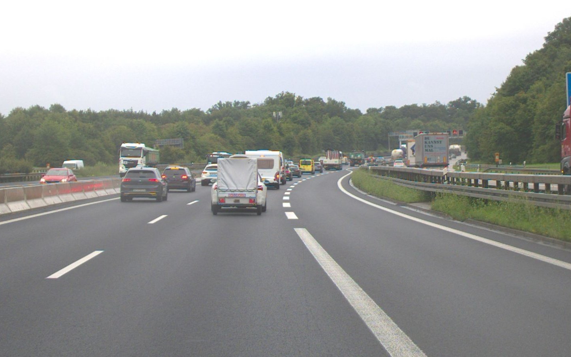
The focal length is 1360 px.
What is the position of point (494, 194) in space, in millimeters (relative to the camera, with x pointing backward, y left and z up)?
(-39784, -6087, -451)

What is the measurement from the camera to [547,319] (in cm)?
1380

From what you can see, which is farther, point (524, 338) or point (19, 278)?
point (19, 278)

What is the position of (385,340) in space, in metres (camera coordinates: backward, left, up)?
(-11.97, -0.88, -1.41)

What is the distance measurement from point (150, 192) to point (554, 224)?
95.7 feet

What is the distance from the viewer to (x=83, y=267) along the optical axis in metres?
20.2

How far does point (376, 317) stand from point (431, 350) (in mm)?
2568

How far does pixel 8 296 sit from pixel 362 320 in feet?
14.7

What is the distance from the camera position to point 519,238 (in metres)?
29.4

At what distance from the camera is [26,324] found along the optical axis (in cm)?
1319

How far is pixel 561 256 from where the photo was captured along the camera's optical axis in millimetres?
23700

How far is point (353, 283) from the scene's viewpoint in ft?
58.6

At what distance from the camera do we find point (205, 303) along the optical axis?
15370 millimetres

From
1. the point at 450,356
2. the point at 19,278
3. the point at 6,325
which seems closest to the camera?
the point at 450,356

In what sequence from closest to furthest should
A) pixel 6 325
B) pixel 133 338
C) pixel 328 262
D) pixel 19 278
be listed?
pixel 133 338 < pixel 6 325 < pixel 19 278 < pixel 328 262

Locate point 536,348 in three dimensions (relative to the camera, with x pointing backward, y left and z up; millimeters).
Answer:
(-11553, -2125, -1423)

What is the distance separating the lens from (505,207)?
37.0m

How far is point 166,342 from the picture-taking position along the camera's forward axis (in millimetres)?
11767

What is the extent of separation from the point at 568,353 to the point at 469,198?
1288 inches

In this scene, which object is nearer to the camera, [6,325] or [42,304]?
[6,325]

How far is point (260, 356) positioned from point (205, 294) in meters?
5.19

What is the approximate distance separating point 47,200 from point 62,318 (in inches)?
1327
